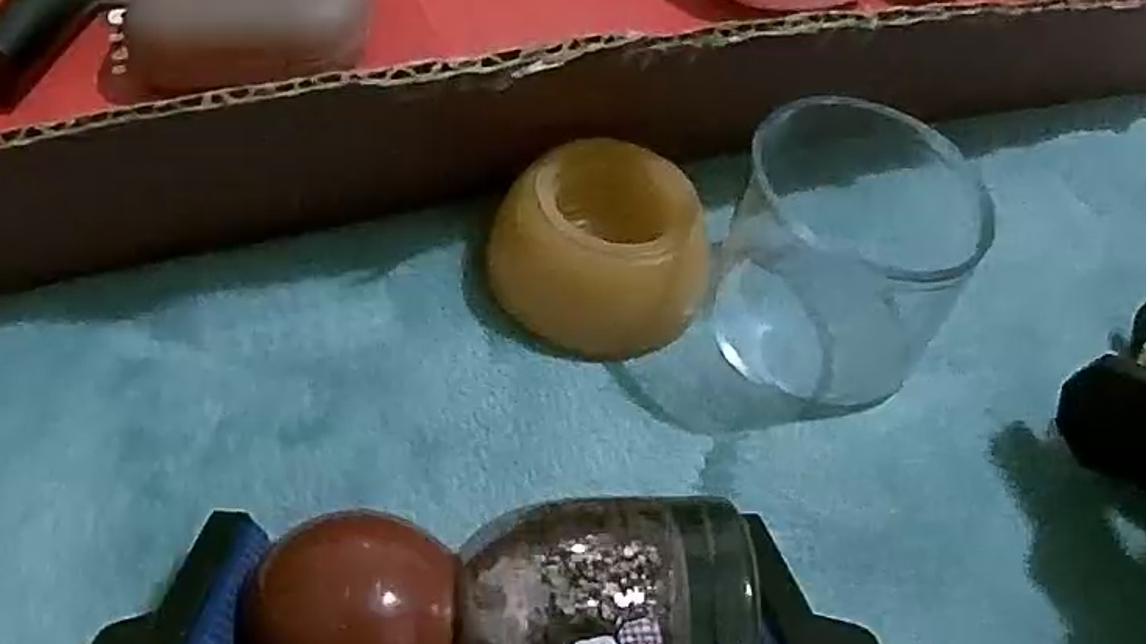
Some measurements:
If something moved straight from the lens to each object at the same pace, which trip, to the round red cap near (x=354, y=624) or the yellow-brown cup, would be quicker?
The round red cap.
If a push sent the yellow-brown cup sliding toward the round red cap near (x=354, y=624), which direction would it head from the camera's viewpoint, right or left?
Left.
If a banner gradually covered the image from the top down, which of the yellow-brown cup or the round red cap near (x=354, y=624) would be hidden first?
The yellow-brown cup.
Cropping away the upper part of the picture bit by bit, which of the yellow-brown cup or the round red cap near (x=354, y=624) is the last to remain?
The round red cap.
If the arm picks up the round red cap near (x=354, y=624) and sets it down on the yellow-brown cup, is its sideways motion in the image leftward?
No.
